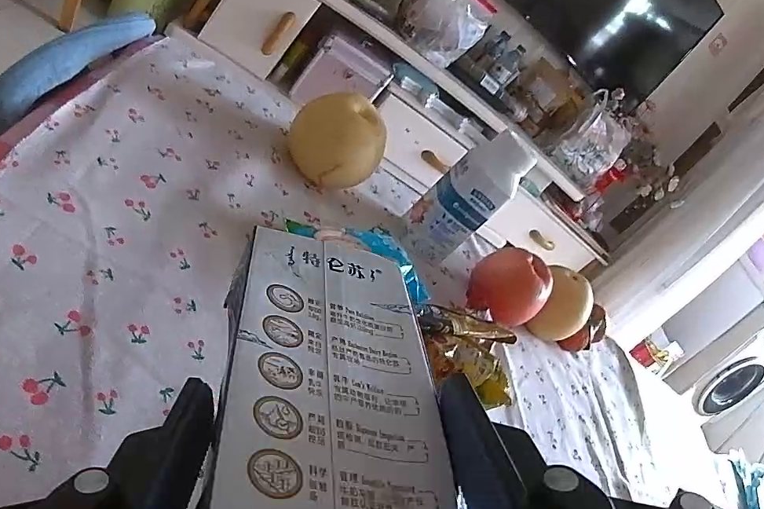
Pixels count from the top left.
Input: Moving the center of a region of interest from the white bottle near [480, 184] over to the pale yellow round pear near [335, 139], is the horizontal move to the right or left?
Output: Left.
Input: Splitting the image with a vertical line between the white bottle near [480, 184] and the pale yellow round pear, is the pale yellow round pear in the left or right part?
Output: Left.
